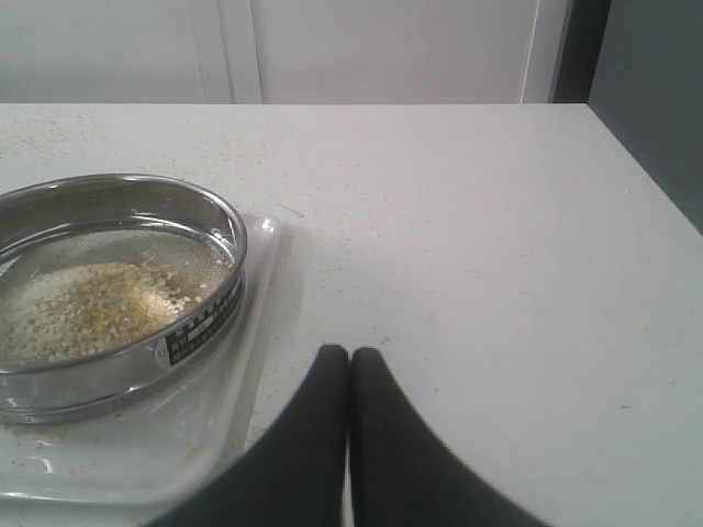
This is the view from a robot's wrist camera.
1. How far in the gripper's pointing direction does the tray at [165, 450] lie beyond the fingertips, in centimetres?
14.4 centimetres
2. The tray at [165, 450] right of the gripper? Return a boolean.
false
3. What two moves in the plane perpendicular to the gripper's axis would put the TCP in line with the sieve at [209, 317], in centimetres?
8.5 centimetres left / 9.3 centimetres down
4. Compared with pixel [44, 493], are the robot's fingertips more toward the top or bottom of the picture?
top
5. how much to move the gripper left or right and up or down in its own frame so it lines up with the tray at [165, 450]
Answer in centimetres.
10.1 centimetres left / 14.5 centimetres down
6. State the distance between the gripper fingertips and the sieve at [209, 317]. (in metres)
0.237 metres
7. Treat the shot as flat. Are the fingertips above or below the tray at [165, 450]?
above
